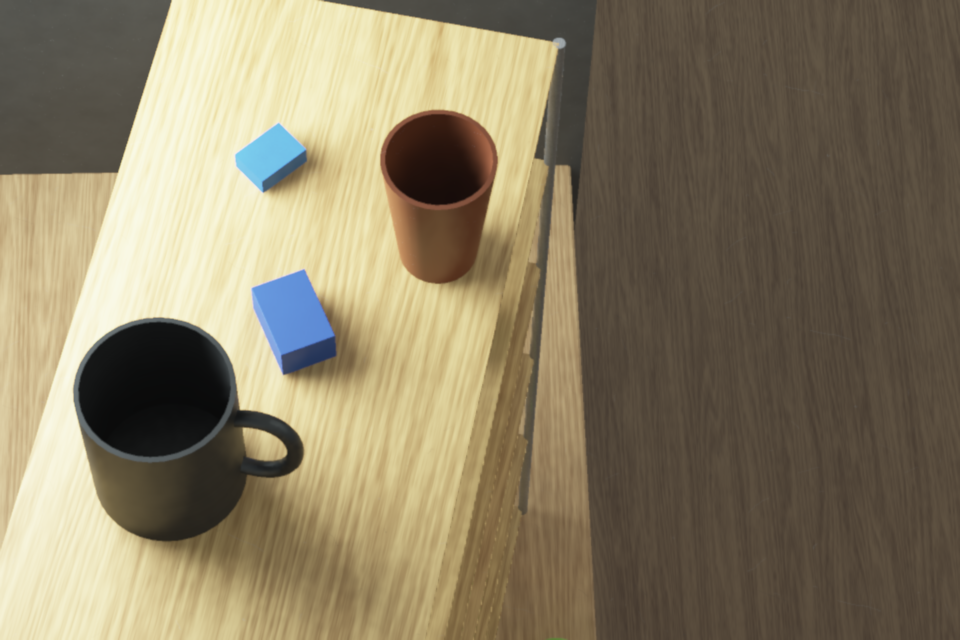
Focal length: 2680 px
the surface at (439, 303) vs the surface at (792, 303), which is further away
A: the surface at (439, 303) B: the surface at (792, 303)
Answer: B
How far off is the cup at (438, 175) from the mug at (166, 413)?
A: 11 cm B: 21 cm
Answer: B
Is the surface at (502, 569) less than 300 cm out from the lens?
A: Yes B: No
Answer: A
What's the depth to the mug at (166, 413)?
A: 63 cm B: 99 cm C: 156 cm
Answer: C
